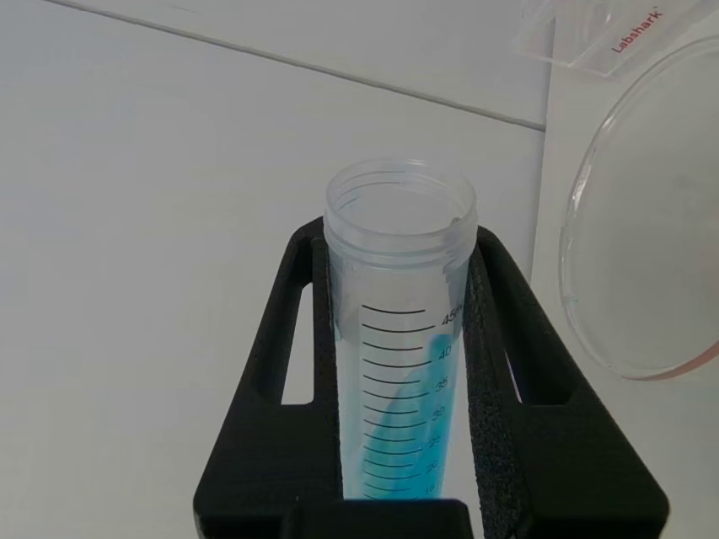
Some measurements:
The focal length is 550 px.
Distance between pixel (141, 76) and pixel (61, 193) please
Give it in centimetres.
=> about 10.1 cm
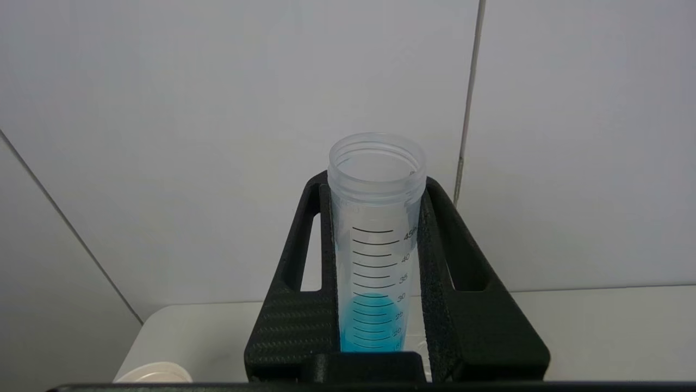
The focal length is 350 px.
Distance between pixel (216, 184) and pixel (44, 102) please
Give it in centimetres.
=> about 14.7 cm
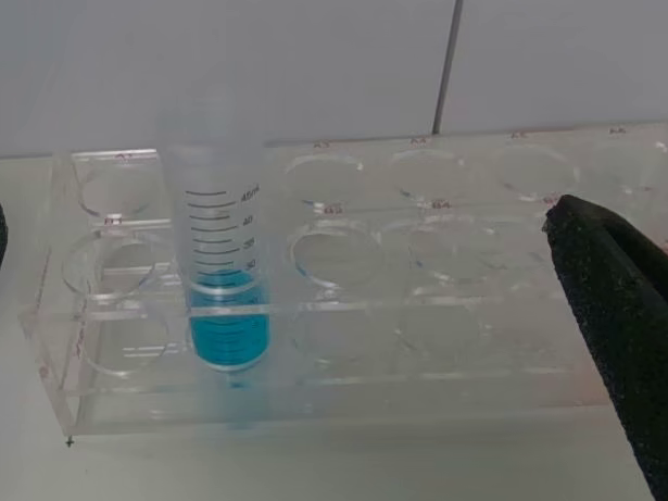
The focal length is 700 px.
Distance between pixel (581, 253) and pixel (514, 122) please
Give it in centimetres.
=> about 29.4 cm
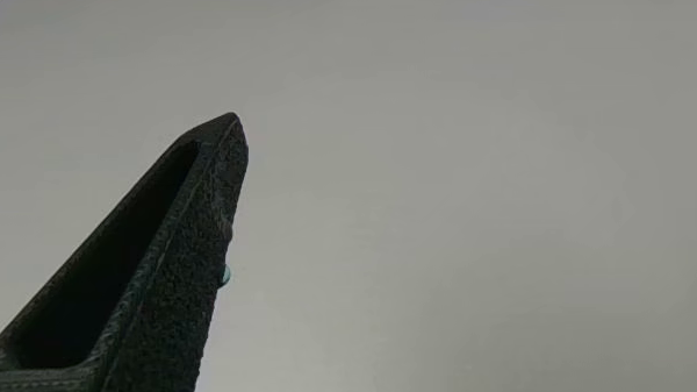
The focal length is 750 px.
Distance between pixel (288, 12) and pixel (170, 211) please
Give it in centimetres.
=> about 30.7 cm
